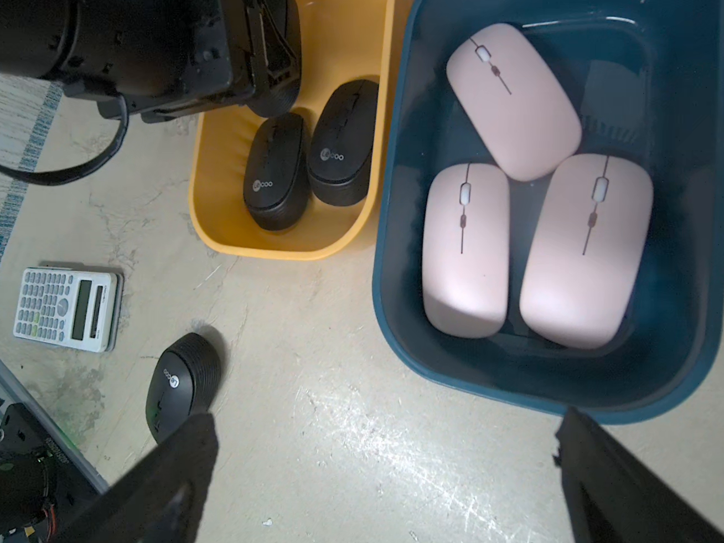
In the plane at right angles to the fingers, the tool must move to align with the dark blue plastic bin seen at (x=683, y=47) by 16.6 centimetres to the right and 8.1 centimetres up.
Along the gripper's pointing direction, the dark blue plastic bin seen at (x=683, y=47) lies ahead of the fingertips by 17.0 centimetres.
